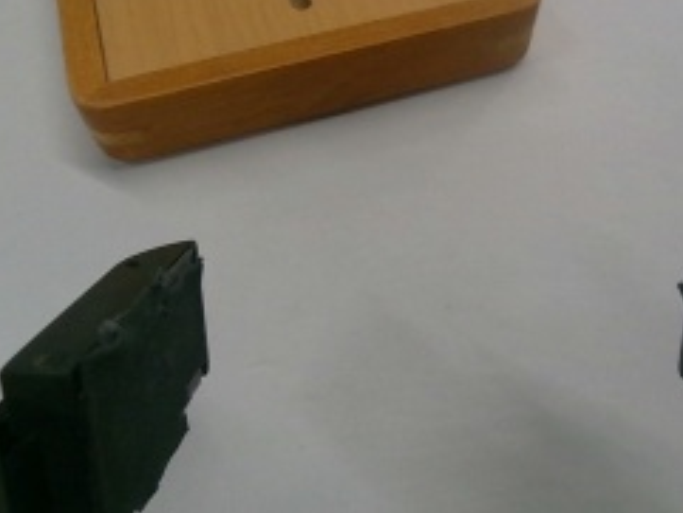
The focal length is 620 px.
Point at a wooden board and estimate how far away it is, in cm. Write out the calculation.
Location: (239, 1)
Edge pixels: (63, 29), (528, 29)
Size in the image = 528 − 63 = 465 px
Real size ≈ 11.8 cm
Depth = focal length × real size ÷ size in the image = 620 × 11.8 ÷ 465 = 15.7 cm
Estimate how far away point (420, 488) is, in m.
0.119
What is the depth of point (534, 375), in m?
0.131
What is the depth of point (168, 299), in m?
0.082
